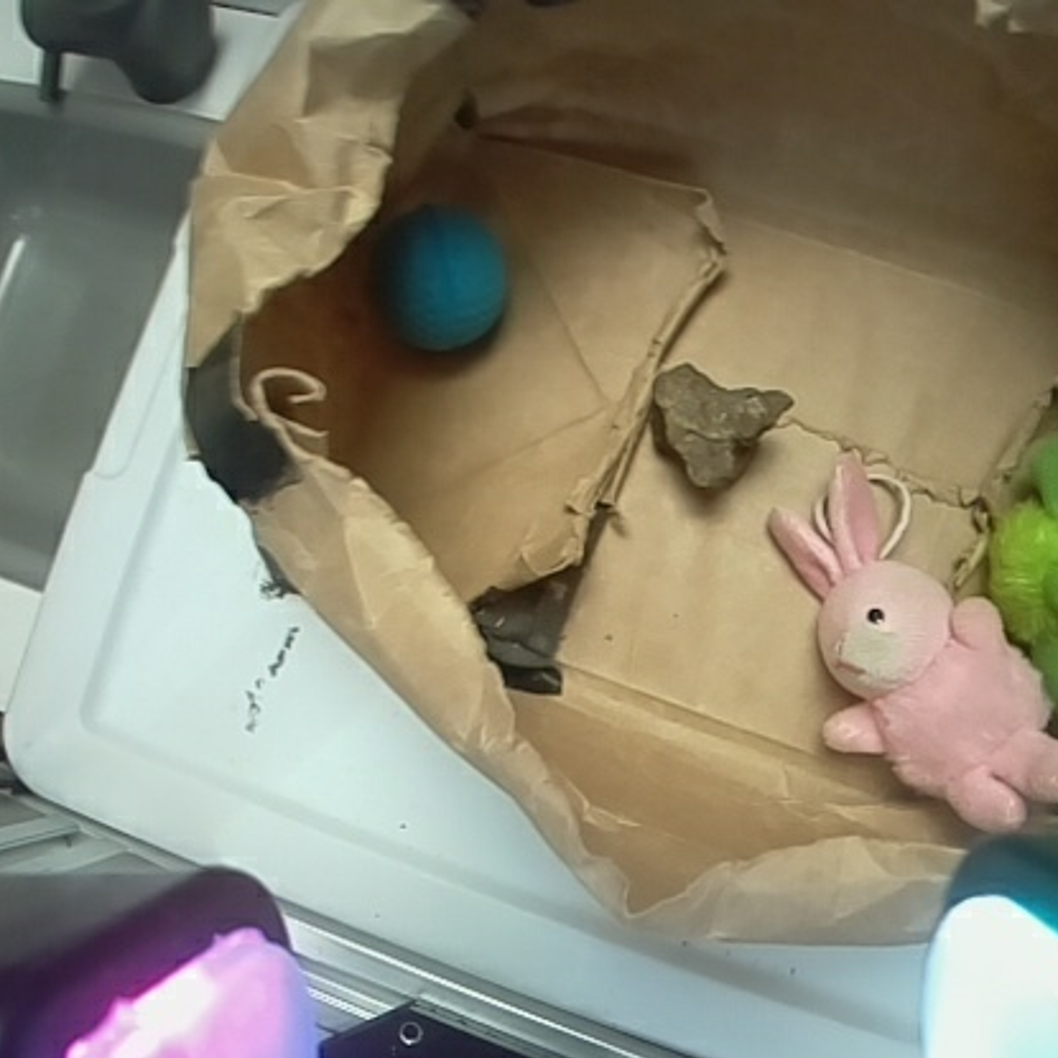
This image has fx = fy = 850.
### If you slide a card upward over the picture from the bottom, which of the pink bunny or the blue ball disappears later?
the blue ball

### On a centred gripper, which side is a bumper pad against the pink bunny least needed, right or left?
left

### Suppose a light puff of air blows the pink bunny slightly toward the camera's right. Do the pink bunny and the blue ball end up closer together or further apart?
further apart

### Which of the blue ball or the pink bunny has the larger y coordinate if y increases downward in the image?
the pink bunny

